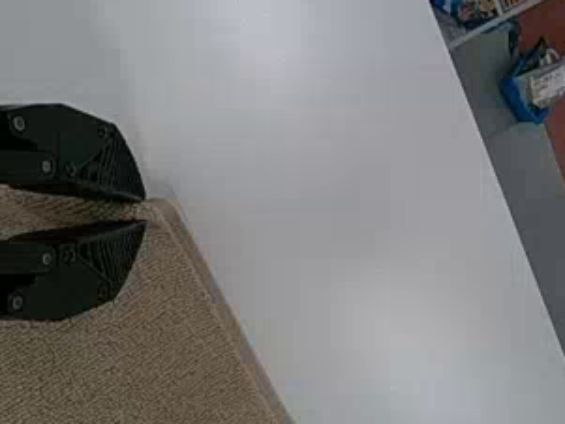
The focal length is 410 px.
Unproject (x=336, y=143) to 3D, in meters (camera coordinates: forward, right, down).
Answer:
(0.254, 0.034, -0.043)

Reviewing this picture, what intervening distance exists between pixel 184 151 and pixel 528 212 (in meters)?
1.750

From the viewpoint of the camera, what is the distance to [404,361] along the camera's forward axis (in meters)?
0.267

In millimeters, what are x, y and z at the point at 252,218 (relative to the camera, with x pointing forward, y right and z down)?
(227, -17, 4)

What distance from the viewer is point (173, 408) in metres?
0.200

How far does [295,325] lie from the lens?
0.234m

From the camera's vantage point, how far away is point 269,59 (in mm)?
237

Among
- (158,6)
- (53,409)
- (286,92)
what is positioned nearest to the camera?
(53,409)

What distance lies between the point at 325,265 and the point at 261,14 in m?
0.153

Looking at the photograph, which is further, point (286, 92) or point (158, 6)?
point (286, 92)

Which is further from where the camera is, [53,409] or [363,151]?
[363,151]

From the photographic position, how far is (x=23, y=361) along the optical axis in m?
0.174

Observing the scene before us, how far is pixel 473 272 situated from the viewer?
0.299m

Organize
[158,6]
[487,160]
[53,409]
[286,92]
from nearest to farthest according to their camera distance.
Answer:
[53,409] → [158,6] → [286,92] → [487,160]

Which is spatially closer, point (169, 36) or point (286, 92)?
point (169, 36)

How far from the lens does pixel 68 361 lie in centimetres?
18.2

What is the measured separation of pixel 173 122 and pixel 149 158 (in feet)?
0.076

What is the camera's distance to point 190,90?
0.707 feet

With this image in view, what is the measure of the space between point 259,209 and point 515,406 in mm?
257

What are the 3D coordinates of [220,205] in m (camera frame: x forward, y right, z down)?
(0.219, -0.033, -0.004)

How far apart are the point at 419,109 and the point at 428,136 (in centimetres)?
2.0

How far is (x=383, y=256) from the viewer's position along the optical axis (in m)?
0.264

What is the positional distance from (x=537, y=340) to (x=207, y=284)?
0.912 ft
